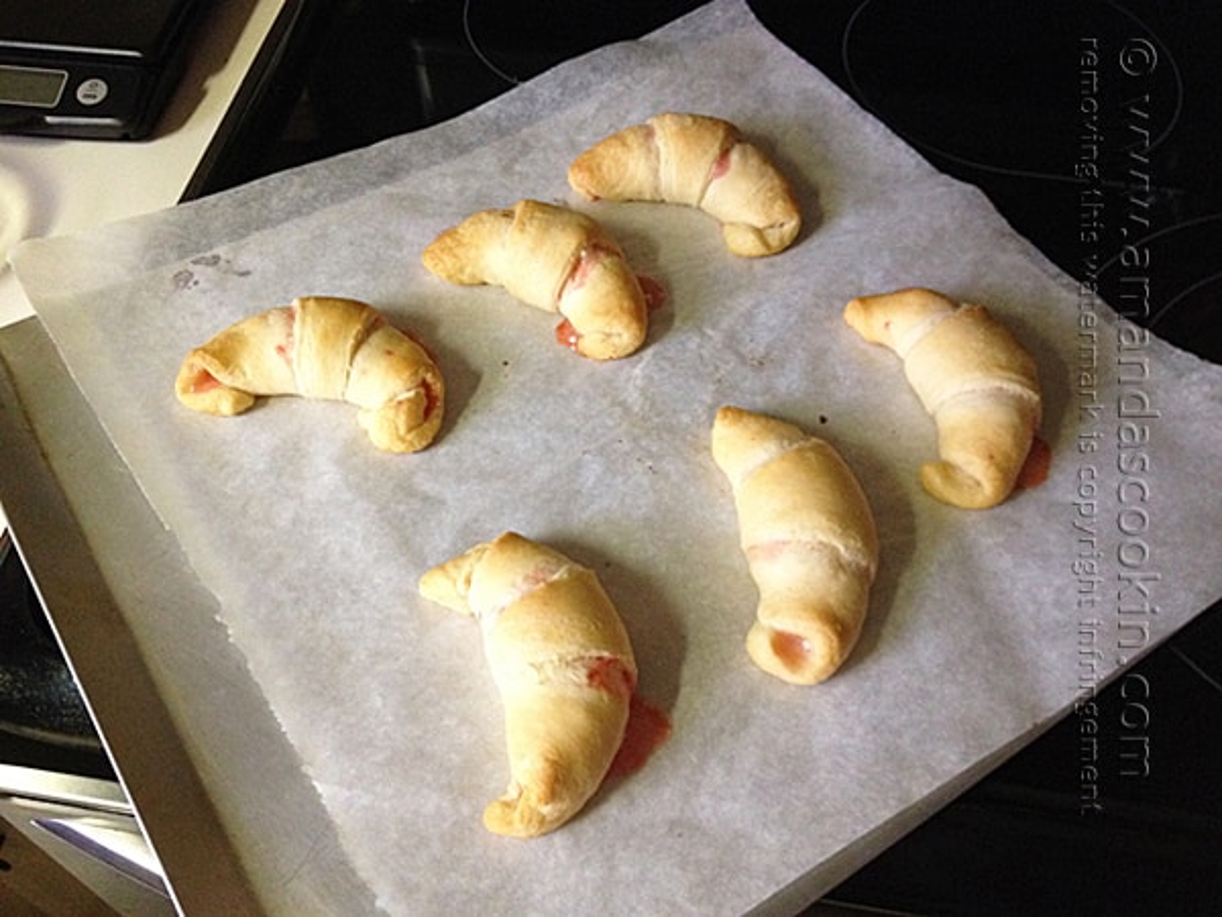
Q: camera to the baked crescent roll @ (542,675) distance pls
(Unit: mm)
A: 624 mm
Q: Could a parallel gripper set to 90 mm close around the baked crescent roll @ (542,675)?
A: Yes
